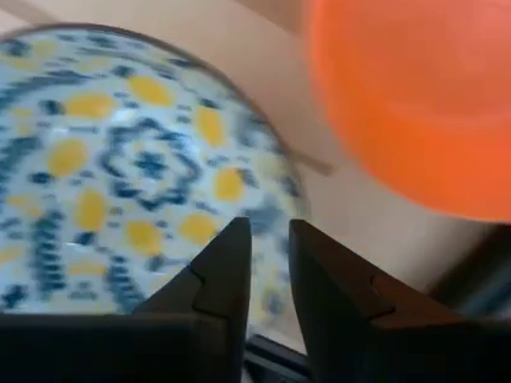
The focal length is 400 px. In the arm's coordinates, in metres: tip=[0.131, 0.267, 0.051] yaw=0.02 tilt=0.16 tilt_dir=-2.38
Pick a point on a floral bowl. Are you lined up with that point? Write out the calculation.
Floral bowl: at (101, 174)
Where the gripper would land: (275, 142)
Gap right in the image ≈ -0.068 m
Gap up in the image ≈ -0.010 m
Image right, in the arm's axes = (cos(yaw), sin(yaw)) = (cos(0.02), sin(0.02)) = (1.000, 0.020)
Image up, in the arm's axes = (-sin(yaw), cos(yaw)) = (-0.020, 1.000)
Move = gap right * image right + gap up * image up = -0.068 * (1.000, 0.020) + (-0.010) * (-0.020, 1.000) = (-0.068, -0.011) m
New position = tip + move = (0.131, 0.267) + (-0.068, -0.011) = (0.063, 0.256) m
Distance to move = sqrt((-0.068)^2 + (-0.011)^2) = 0.069 m
Lined up (within 0.02 m)? 0.069 >= 0.02, so no
